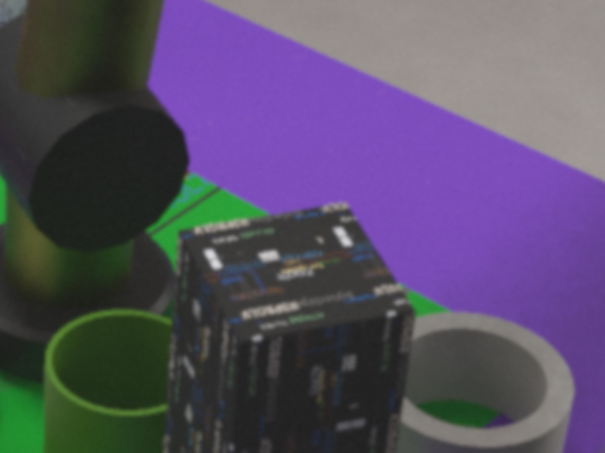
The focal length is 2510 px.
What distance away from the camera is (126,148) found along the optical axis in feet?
3.982

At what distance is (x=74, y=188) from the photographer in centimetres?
121.3

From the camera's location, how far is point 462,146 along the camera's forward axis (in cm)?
148.8

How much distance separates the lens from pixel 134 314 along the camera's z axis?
1.217 m

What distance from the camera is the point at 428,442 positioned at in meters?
1.209

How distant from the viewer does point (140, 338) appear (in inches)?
48.24

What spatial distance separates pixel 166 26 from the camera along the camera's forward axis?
1567mm

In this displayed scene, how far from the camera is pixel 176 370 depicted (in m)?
1.097

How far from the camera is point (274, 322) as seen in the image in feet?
3.335
